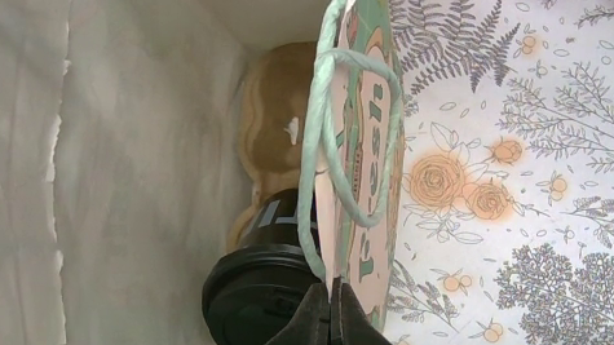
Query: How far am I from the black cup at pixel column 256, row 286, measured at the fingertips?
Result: 11.2 cm.
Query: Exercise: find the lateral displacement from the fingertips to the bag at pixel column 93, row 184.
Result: 10.3 cm to the left.
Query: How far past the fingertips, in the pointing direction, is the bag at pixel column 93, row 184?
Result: 7.2 cm.
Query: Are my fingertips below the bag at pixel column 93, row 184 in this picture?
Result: Yes.
